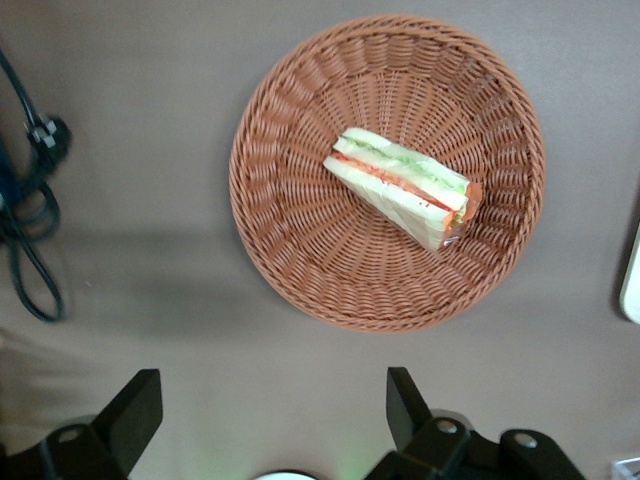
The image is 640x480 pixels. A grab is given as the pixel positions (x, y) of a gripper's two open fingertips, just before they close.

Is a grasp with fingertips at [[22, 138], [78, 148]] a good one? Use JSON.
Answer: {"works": true}

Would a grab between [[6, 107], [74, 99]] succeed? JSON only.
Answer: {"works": false, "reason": "misses"}

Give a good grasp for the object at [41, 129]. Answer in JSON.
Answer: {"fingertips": [[15, 143], [82, 138]]}

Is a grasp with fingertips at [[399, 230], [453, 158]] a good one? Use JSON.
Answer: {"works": true}

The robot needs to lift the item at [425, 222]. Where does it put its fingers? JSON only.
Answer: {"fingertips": [[394, 227], [455, 156]]}

